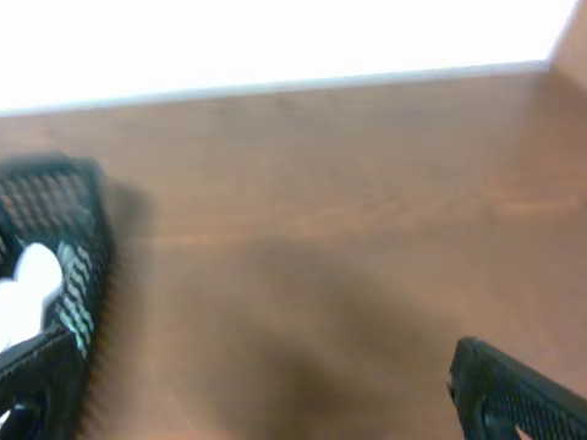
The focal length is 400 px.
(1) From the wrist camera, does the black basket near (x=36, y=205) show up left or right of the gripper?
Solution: The black basket near (x=36, y=205)? left.
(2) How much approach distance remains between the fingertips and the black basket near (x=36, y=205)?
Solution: That'd be 0.276 m.
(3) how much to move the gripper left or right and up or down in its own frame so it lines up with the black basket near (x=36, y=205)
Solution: Shift 0.218 m left and 0.075 m down.
